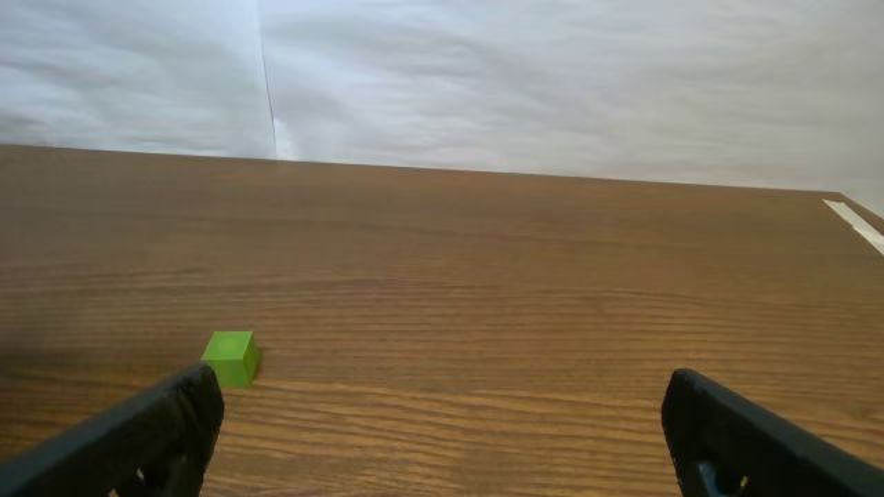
Check whether the small green cube seen at x=231, y=351 sits less than 40 centimetres away from the jaw tips. Write 1 for yes and 0 for no. 1
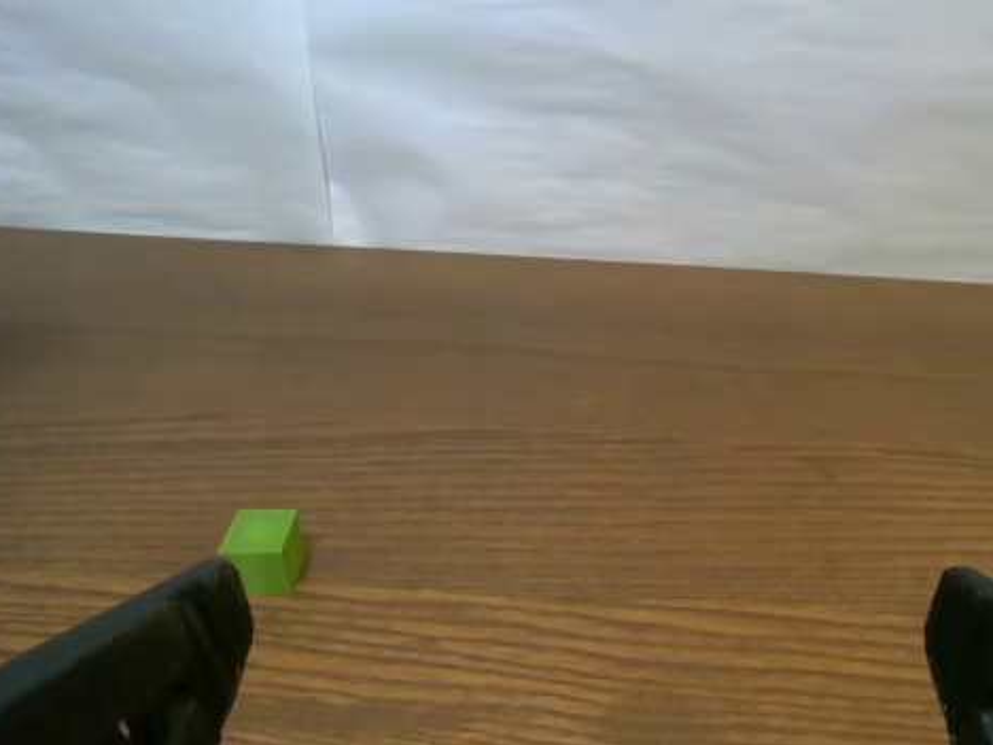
Check whether the small green cube seen at x=264, y=544 sits less than 10 centimetres away from the jaw tips. Write 1 for yes and 0 for no. 0
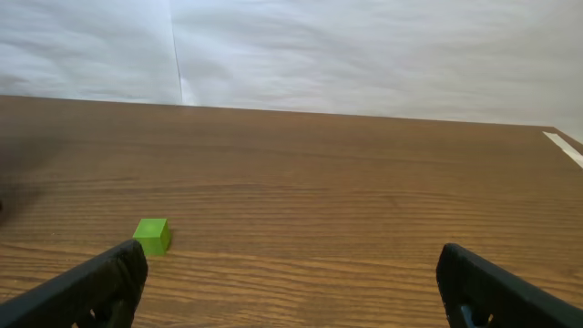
Check whether the small green cube seen at x=152, y=232 sits less than 42 centimetres away from the jaw tips. Write 1 for yes and 0 for no. 1
